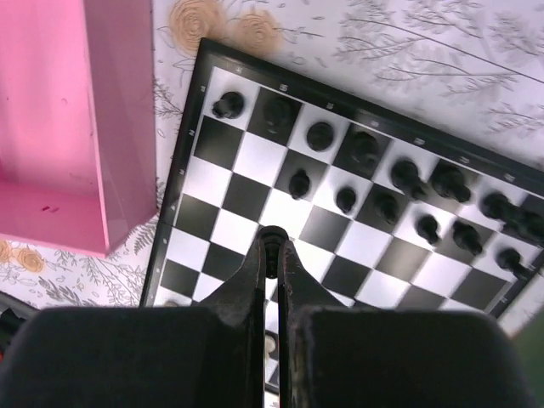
Depth estimate for point (x=234, y=166), please. No need to be exact.
Estimated at 24cm.
Can you tell how far point (x=481, y=161) is from the camera? No need to be exact.
Depth: 21cm.
depth from camera for point (x=461, y=179)
No need to be exact.
The depth is 21cm.
How much further away from here is point (x=134, y=253) than point (x=520, y=240)? No need to be exact.
Something like 8cm.
In this picture, how far from the camera is point (x=269, y=19)? No need to be exact.
The camera is 22cm from point (x=269, y=19).
What's the depth to point (x=182, y=148)? No need to be exact.
24cm or so.
